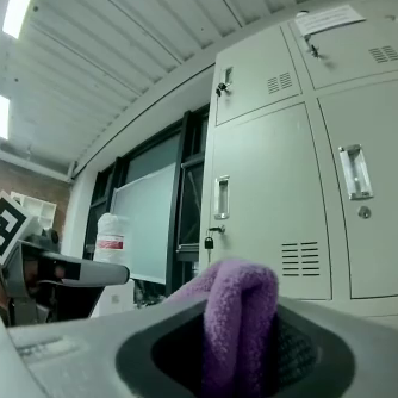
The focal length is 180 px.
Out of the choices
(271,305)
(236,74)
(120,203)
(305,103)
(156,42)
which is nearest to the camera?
(271,305)

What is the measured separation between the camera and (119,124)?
2.553m

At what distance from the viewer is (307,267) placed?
0.261 metres

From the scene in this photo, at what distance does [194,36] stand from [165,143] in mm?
1345

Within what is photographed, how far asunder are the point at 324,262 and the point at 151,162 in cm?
252.3

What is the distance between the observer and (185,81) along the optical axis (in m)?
1.734

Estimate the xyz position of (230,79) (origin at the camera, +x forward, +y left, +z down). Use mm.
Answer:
(556, -93, -420)

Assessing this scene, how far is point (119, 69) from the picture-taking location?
1.824 meters

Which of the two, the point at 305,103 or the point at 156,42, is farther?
the point at 156,42

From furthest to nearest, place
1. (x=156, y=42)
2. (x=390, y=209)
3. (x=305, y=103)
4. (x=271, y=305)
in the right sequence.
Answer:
(x=156, y=42)
(x=305, y=103)
(x=390, y=209)
(x=271, y=305)

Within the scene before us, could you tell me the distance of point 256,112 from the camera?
0.433 metres

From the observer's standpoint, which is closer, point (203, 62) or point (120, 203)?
point (203, 62)

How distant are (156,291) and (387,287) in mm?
2083

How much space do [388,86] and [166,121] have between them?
7.600 ft

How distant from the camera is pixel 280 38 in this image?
45.8 cm

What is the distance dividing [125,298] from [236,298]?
1512 millimetres

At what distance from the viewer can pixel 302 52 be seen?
0.385 meters

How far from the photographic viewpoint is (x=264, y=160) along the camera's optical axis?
0.382 m

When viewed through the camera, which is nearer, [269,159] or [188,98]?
[269,159]

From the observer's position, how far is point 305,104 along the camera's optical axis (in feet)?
1.120

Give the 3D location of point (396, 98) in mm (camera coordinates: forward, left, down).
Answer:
(197, -382, -214)

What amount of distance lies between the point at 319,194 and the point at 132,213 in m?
2.374

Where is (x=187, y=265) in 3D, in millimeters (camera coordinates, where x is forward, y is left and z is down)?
(1547, 112, 578)
